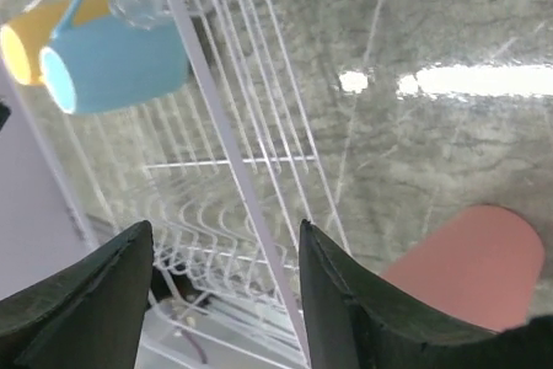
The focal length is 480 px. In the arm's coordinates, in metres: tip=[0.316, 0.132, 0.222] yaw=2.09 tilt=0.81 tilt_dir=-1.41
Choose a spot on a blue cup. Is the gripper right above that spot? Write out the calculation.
Blue cup: pixel (101, 65)
Going straight down, the gripper lands at: (496, 54)
Offset right in the image ≈ -0.254 m
Offset up in the image ≈ -0.049 m
Image right, in the arm's axes = (cos(yaw), sin(yaw)) = (cos(2.09), sin(2.09)) = (-0.496, 0.868)
Image up, in the arm's axes = (-sin(yaw), cos(yaw)) = (-0.868, -0.496)
Move = offset right · image right + offset up · image up = -0.254 · (-0.496, 0.868) + (-0.049) · (-0.868, -0.496) = (0.169, -0.196) m
Goal = tip + move = (0.316, 0.132) + (0.169, -0.196) = (0.485, -0.064) m
Distance to move = √(0.169² + (-0.196)²) = 0.259 m
Lined up (within 0.02 m)? 0.259 ≥ 0.02, so no
